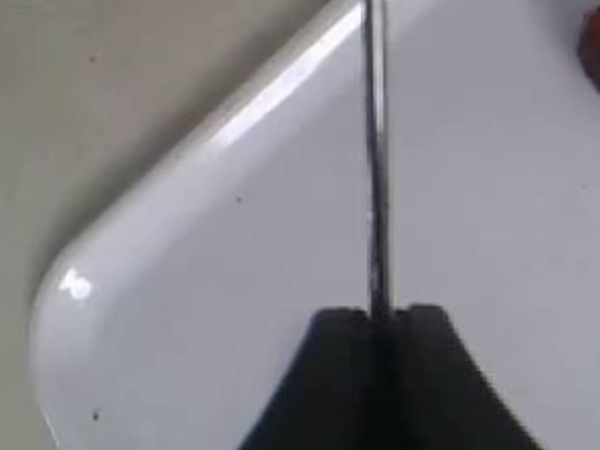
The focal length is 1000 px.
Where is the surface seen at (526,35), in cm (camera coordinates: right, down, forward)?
(6.1, -5.1, 26.3)

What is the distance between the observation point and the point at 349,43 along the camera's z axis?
28.4cm

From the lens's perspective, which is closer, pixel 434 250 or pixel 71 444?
pixel 434 250

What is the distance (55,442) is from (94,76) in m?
0.12

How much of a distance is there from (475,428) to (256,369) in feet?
0.64

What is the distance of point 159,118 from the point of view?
0.32 meters

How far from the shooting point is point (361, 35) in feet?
0.92

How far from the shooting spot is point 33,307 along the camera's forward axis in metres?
0.31

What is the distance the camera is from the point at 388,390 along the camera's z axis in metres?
0.11

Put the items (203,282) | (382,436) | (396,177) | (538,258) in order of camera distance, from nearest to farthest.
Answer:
(382,436)
(538,258)
(396,177)
(203,282)

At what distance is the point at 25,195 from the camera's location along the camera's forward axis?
1.115ft

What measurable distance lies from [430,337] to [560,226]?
15.0 centimetres

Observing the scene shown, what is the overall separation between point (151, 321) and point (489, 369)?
4.09 inches

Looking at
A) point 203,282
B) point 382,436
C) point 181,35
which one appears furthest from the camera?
point 181,35

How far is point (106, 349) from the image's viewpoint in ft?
1.01

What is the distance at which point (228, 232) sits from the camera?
29.5 cm

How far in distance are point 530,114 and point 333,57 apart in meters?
0.06

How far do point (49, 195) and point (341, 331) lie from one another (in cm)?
24.1

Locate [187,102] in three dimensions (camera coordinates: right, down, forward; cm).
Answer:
(-3.6, -3.9, 31.6)

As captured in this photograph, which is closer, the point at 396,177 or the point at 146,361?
the point at 396,177

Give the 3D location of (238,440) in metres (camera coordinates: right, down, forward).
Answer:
(-0.016, 0.057, 0.280)

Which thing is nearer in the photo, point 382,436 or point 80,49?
point 382,436

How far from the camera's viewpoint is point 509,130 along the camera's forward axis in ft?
0.85
